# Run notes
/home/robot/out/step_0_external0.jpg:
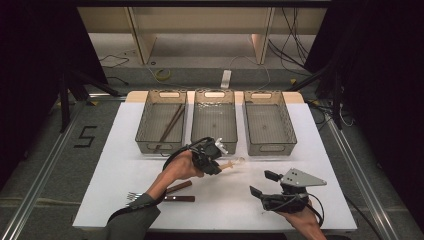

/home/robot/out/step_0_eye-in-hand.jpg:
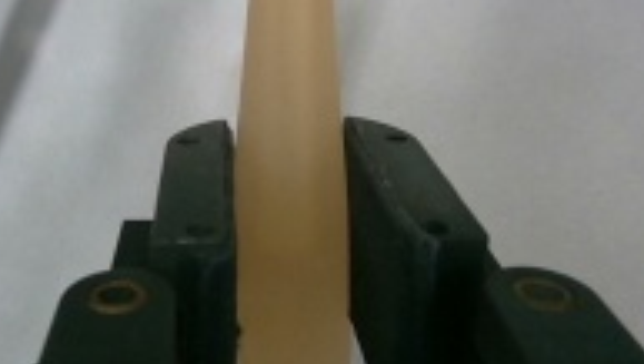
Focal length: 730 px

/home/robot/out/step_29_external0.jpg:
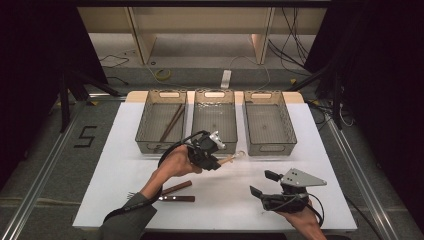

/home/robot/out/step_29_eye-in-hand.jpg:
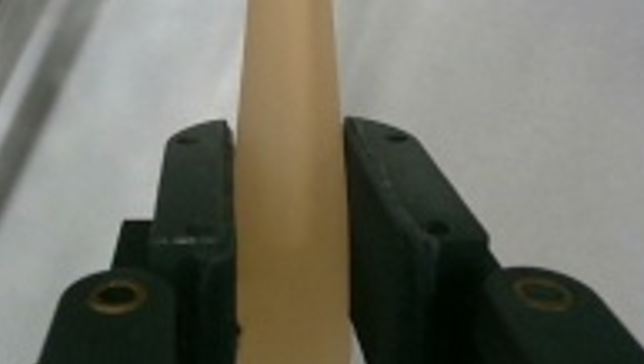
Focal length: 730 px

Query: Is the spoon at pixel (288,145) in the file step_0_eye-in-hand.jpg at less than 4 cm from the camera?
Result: No.
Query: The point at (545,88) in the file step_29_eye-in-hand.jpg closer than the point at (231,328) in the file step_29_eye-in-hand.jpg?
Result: No.
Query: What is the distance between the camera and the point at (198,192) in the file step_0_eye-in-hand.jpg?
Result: 7.9 cm.
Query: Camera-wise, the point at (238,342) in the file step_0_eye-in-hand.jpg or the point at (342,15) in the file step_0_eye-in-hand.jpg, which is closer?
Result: The point at (238,342) in the file step_0_eye-in-hand.jpg.
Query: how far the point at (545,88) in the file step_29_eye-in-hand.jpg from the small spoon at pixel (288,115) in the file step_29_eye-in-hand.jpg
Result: 12.4 cm.
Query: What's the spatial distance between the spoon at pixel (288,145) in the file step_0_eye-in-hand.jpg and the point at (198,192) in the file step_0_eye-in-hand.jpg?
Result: 1.2 cm.
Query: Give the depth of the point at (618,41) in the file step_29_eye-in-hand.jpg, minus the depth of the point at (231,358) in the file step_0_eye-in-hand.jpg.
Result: 12.1 cm.
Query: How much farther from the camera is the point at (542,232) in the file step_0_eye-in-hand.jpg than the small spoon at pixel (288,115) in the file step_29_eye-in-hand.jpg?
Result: 6.3 cm.
